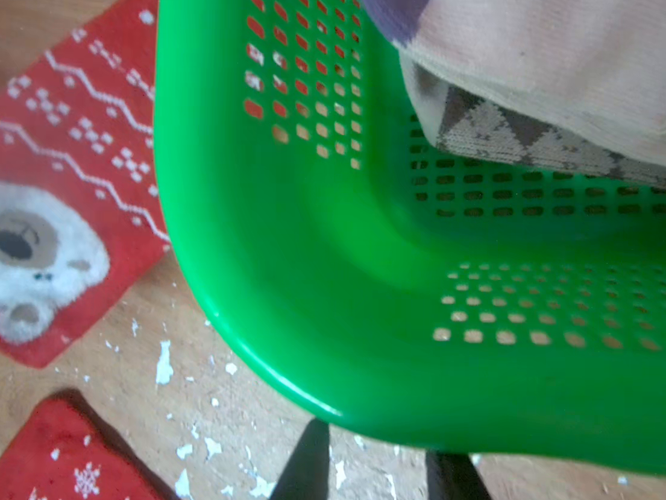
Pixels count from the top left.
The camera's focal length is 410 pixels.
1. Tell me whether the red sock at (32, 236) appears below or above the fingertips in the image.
Above
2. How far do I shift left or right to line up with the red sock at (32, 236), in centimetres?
Left by 13.6 cm
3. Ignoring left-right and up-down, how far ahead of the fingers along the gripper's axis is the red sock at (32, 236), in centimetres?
7.2 cm
